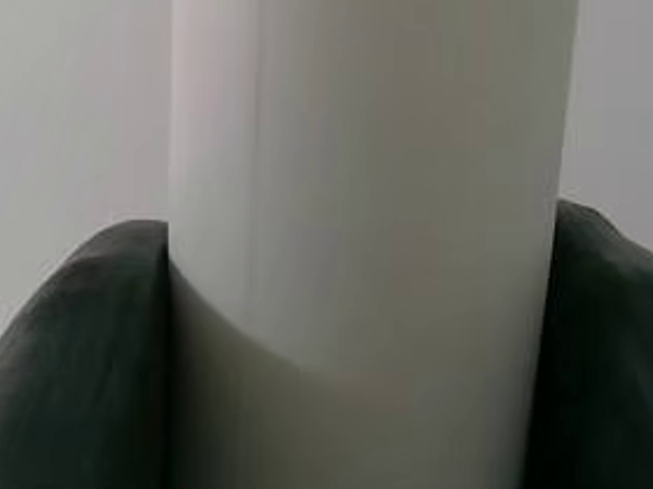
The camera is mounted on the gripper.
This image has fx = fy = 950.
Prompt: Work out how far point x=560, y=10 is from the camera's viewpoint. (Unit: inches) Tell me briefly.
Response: In this image, the depth of point x=560, y=10 is roughly 2.8in.

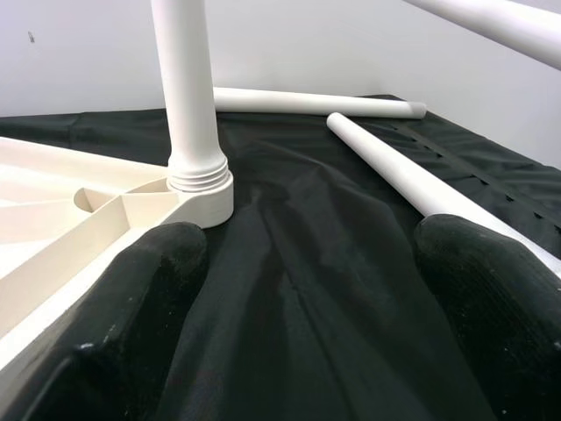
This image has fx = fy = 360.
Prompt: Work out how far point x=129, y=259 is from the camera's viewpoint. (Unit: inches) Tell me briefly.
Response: In this image, the depth of point x=129, y=259 is roughly 2.8in.

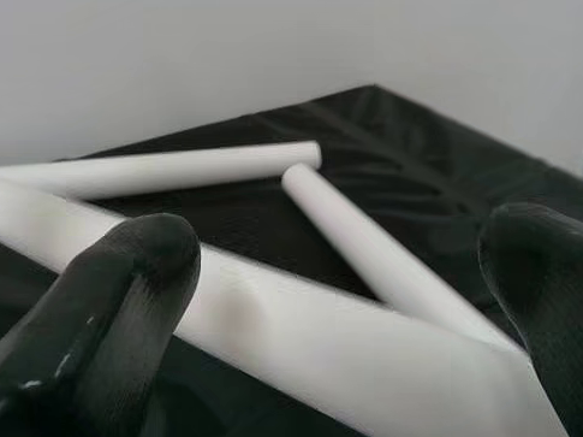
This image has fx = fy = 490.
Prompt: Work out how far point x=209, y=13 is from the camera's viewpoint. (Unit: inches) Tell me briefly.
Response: In this image, the depth of point x=209, y=13 is roughly 16.2in.

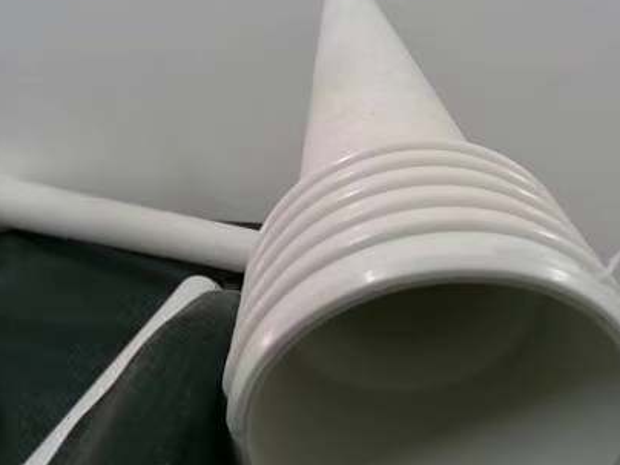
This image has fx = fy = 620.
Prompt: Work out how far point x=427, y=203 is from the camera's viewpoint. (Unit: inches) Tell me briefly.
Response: In this image, the depth of point x=427, y=203 is roughly 2.5in.

